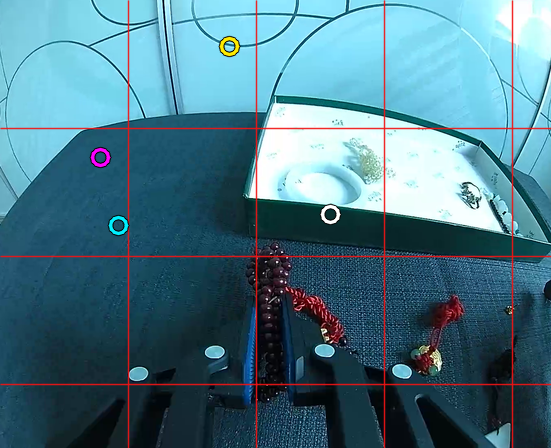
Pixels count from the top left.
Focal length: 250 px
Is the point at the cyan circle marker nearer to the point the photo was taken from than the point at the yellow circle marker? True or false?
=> true
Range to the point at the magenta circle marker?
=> Somewhere near 26.3 cm.
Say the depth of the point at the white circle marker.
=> It's 14.9 cm away.
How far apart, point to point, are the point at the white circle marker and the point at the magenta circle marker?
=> Estimated: 29.9 cm.
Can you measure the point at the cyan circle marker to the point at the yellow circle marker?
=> Somewhere around 29.7 cm.
